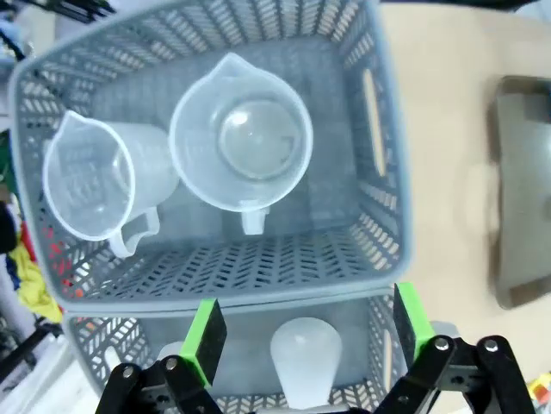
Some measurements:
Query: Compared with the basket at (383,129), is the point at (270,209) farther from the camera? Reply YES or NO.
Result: YES
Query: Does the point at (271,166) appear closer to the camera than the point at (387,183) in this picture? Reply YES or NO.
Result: NO
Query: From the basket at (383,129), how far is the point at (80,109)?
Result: Approximately 12.3 inches
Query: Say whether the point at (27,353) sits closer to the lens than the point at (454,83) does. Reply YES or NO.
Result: NO
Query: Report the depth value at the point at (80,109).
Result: Approximately 11.4 inches
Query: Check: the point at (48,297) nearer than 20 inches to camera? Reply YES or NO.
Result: NO
